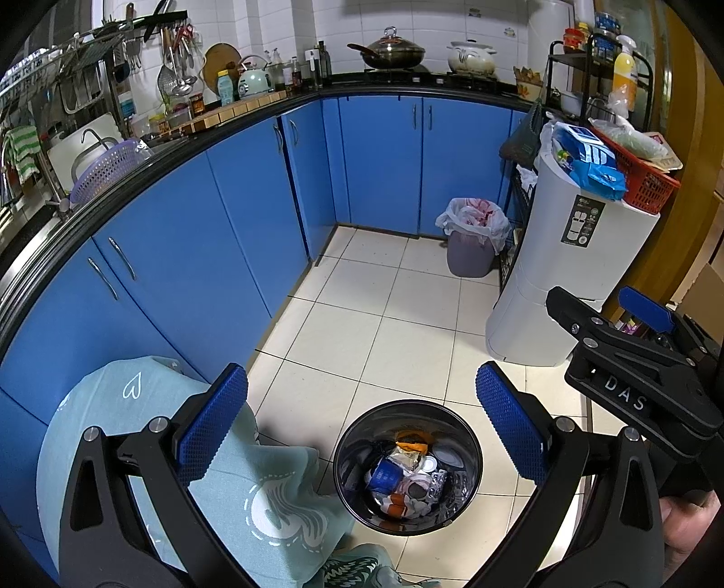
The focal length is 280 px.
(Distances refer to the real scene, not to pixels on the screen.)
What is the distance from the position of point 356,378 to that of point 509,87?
1.545m

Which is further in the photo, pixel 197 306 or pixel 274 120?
pixel 274 120

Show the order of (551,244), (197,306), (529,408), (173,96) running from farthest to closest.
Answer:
(173,96) → (197,306) → (551,244) → (529,408)

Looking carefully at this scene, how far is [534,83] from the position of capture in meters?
0.841

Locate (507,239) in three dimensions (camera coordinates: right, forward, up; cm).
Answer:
(64.8, 110.3, 23.4)

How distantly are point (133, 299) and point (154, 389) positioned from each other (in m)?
0.303

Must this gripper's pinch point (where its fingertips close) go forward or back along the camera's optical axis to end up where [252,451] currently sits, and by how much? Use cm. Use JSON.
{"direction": "forward", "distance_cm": 12.2}

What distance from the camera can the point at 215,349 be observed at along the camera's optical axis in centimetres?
76.9

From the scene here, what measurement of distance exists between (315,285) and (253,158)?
0.642m

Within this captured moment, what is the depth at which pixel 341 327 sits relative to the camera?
3.541ft

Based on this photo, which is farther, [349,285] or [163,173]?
[349,285]

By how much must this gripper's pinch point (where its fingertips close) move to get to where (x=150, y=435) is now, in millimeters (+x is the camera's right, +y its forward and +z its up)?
(-63, -73, -8)

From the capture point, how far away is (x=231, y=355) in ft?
2.772

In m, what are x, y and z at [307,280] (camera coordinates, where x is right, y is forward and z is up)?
(-0.245, 1.275, 0.054)

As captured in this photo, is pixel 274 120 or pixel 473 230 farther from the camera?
pixel 473 230

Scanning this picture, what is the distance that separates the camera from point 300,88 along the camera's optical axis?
1.181 meters

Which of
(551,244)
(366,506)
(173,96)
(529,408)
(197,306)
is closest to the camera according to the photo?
(529,408)

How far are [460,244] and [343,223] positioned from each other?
26.71 inches

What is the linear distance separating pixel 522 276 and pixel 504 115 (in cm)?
68.0

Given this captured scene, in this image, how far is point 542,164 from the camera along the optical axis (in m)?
0.516

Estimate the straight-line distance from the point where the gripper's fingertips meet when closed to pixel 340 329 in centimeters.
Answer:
95.2

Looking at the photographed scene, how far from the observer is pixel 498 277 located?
1210 mm

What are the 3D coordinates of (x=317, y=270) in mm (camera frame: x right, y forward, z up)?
(-206, 1321, 103)

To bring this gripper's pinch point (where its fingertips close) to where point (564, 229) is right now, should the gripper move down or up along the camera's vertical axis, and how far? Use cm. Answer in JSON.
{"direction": "up", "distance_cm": 17.7}

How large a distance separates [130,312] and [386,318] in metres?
0.882

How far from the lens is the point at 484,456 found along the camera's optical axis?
69.0 centimetres

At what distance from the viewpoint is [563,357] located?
32.21 inches
